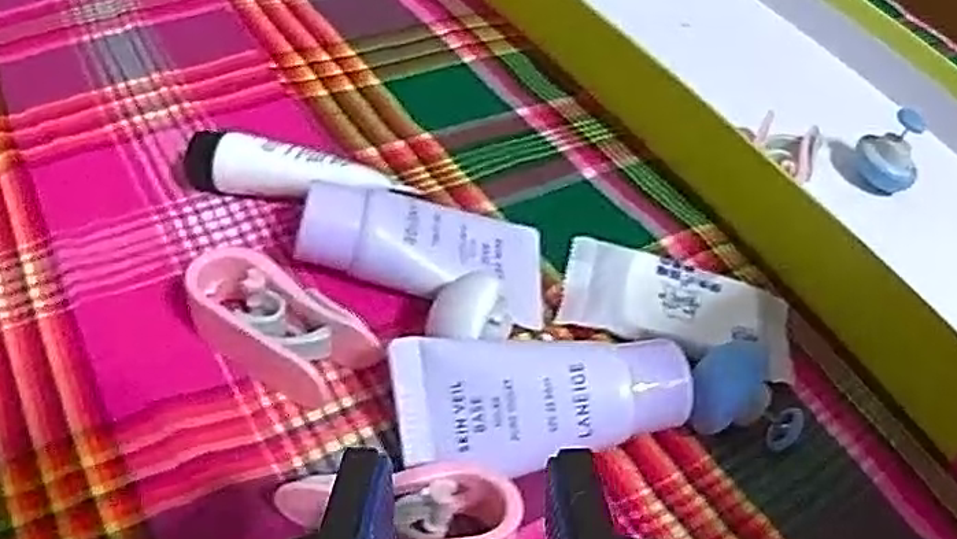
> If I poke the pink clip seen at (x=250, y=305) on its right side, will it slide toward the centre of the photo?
No.
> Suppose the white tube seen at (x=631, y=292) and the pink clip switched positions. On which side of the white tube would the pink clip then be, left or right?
Right.
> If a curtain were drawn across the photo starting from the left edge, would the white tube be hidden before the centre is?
No.
